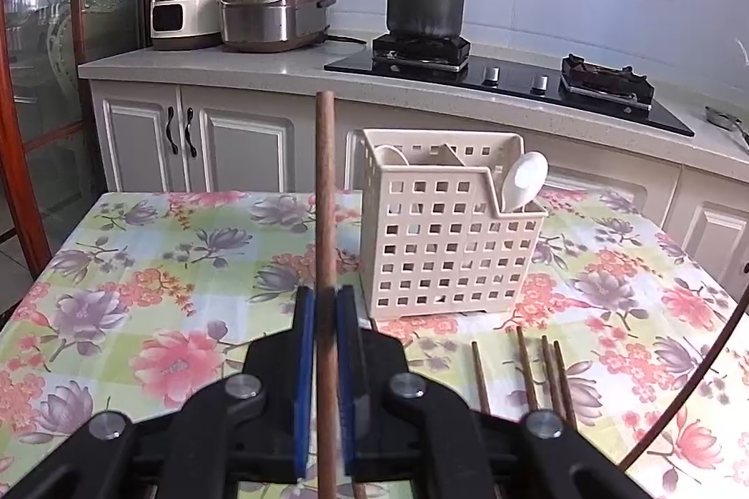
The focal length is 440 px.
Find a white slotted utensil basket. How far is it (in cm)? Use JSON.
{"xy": [440, 246], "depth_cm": 34.0}
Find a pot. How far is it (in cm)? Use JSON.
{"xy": [424, 1], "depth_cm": 92.0}
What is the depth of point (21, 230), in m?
1.168
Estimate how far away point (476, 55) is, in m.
1.222
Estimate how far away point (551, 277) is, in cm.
42.8
